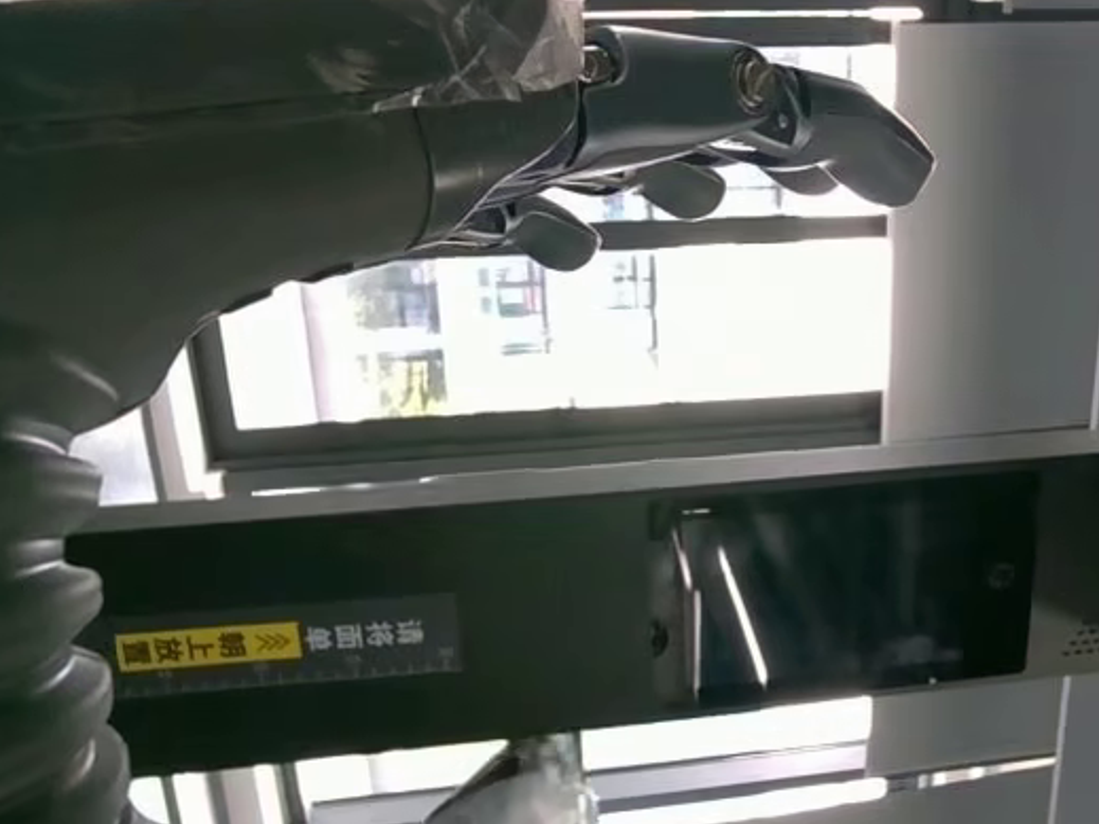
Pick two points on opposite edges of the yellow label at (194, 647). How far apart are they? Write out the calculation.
True size ~ 9.9 cm
Opposite edges: (115, 653), (299, 641)
Size in the image = sqrt((299 - 115)**2 + (653 - 641)**2) = 184 px
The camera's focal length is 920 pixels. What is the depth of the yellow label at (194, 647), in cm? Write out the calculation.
Depth = focal length * true size / size in the image = 920 * 9.9 / 184 = 49.5 cm
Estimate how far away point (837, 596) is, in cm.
53.3
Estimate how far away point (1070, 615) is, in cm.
55.4
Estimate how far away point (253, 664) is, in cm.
51.0
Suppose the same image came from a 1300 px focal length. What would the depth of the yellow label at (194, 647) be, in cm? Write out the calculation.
Depth = focal length * true size / size in the image = 1300 * 9.9 / 184 = 69.9 cm
